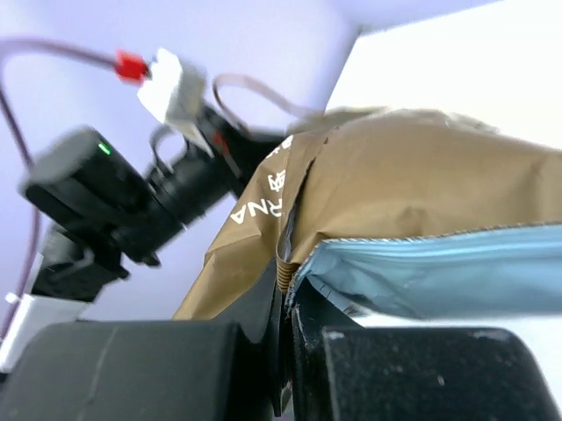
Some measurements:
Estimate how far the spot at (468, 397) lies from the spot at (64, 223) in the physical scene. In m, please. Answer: 0.314 m
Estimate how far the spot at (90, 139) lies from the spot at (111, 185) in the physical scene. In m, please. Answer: 0.036 m
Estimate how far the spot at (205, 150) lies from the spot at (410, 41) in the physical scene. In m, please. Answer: 0.664 m
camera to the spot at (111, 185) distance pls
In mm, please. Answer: 266 mm
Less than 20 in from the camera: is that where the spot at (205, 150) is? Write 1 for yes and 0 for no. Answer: 1
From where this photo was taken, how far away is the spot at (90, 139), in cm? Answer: 25.4 cm
